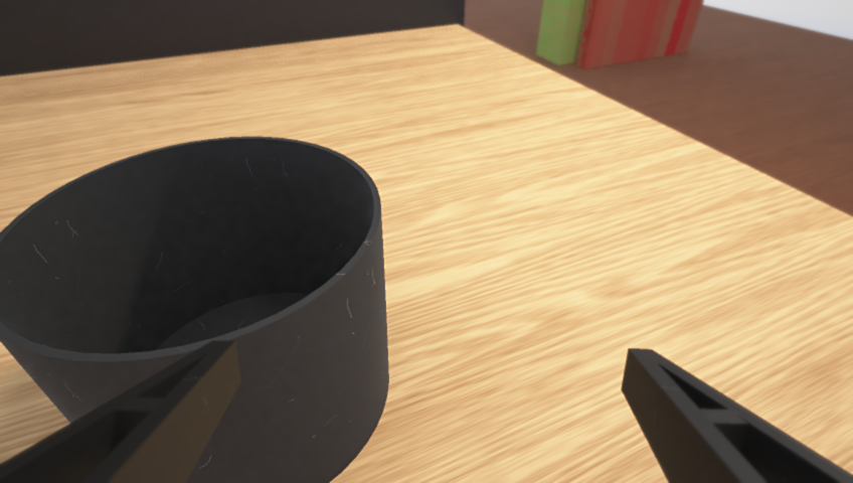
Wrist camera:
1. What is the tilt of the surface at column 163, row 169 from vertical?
1°
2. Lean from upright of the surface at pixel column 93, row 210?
1°
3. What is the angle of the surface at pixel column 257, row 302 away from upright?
90°
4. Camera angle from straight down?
52°
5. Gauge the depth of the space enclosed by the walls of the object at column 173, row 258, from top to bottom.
9.1 centimetres
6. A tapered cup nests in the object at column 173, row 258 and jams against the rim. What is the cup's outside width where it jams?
11.7 centimetres
